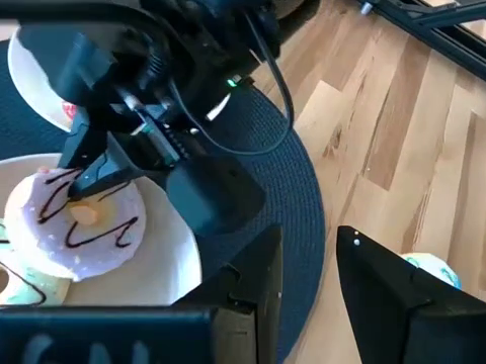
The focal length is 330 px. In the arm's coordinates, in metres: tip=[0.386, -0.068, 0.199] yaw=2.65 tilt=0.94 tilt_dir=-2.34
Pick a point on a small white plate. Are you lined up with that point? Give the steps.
Small white plate: pixel (160, 274)
Where the gripper would land if lowered straight down: (217, 322)
Offset right in the picture ≈ -0.050 m
Offset up in the picture ≈ 0.030 m
Picture right, in the arm's axes = (cos(yaw), sin(yaw)) = (cos(2.65), sin(2.65)) = (-0.882, 0.472)
Picture up, in the arm's axes = (-sin(yaw), cos(yaw)) = (-0.472, -0.882)
Move = offset right × picture right + offset up × picture up = -0.050 × (-0.882, 0.472) + 0.030 × (-0.472, -0.882) = (0.030, -0.050) m
Target = tip + move = (0.386, -0.068) + (0.030, -0.050) = (0.416, -0.118) m
Length of the move = √(0.030² + (-0.050)²) = 0.058 m
Lined up (within 0.02 m)? 0.058 ≥ 0.02, so no
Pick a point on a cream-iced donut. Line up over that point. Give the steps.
Cream-iced donut: pixel (75, 238)
Where the gripper would land if lowered straight down: (217, 322)
Offset right in the picture ≈ -0.105 m
Offset up in the picture ≈ 0.037 m
Picture right, in the arm's axes = (cos(yaw), sin(yaw)) = (cos(2.65), sin(2.65)) = (-0.882, 0.472)
Picture up, in the arm's axes = (-sin(yaw), cos(yaw)) = (-0.472, -0.882)
Move = offset right × picture right + offset up × picture up = -0.105 × (-0.882, 0.472) + 0.037 × (-0.472, -0.882) = (0.075, -0.082) m
Target = tip + move = (0.386, -0.068) + (0.075, -0.082) = (0.461, -0.150) m
Length of the move = √(0.075² + (-0.082)²) = 0.111 m
Lined up before the move (within 0.02 m)? 0.111 ≥ 0.02, so no
